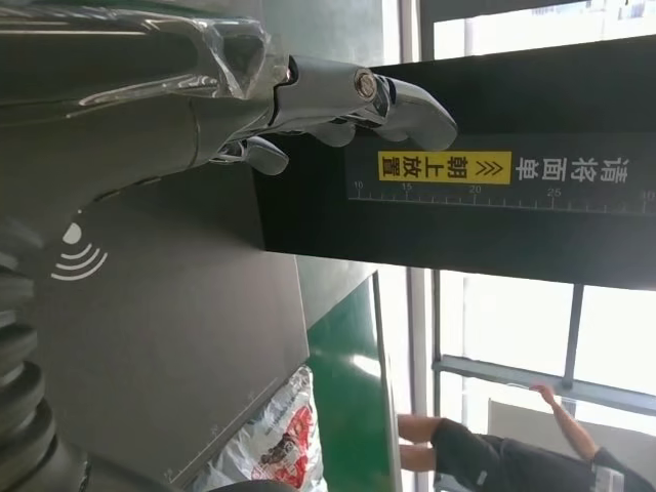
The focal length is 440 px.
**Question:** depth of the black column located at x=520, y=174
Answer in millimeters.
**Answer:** 267 millimeters

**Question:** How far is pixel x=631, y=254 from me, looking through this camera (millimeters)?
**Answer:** 250 millimeters

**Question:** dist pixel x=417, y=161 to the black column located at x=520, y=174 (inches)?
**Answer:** 2.6 inches

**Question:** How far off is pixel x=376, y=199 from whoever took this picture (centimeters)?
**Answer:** 32.3 centimeters

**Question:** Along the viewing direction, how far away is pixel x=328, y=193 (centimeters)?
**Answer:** 34.3 centimeters

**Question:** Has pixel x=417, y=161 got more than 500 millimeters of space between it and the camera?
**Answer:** no

